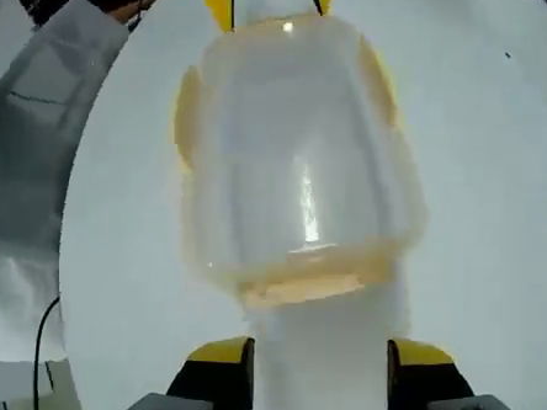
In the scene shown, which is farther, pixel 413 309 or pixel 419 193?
pixel 419 193

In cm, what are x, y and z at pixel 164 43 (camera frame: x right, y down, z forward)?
(-17.0, -23.9, 30.9)

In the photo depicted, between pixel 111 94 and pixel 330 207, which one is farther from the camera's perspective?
pixel 111 94

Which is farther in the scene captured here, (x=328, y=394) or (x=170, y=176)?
(x=170, y=176)

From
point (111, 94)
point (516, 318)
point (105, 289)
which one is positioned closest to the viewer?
point (516, 318)

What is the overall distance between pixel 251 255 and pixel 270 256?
1.3 cm

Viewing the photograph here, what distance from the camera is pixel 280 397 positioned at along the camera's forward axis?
0.14 metres

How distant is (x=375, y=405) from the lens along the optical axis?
0.417ft

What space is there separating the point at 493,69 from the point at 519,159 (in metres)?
0.13

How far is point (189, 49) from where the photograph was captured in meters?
0.28

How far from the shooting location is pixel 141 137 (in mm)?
244

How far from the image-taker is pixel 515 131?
0.547ft

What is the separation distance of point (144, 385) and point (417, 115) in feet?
1.08

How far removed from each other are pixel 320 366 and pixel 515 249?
0.18 meters

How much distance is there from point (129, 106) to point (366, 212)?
0.29 m

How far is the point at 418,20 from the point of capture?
0.790ft

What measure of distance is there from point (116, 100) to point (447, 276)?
0.41 m

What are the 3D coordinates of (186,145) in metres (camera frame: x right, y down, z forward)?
(-0.080, -0.054, 0.224)

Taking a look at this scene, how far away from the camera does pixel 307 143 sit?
200 millimetres

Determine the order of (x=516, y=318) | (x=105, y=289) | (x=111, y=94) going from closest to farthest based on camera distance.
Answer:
(x=516, y=318)
(x=105, y=289)
(x=111, y=94)

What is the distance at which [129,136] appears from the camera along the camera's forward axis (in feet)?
0.82

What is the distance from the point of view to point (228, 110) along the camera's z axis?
0.749 feet

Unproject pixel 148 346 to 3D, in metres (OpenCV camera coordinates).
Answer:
(-0.107, 0.111, 0.173)
